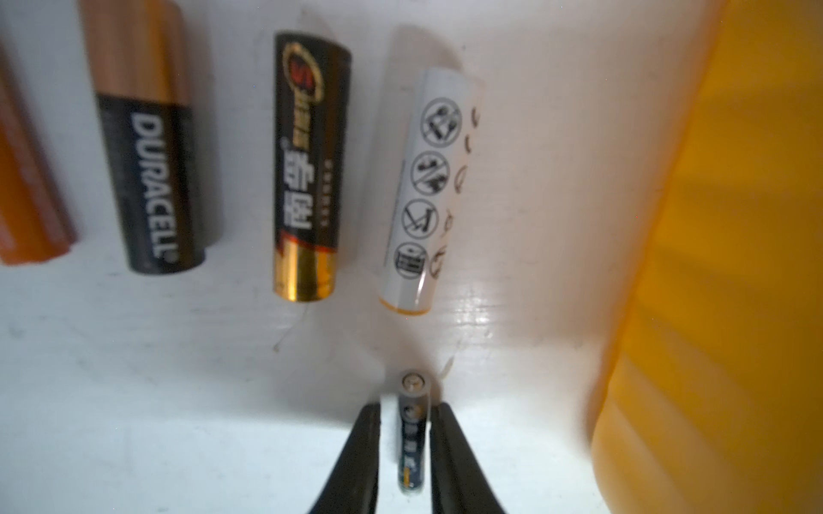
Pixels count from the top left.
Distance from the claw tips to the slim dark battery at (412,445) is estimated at 9 mm.
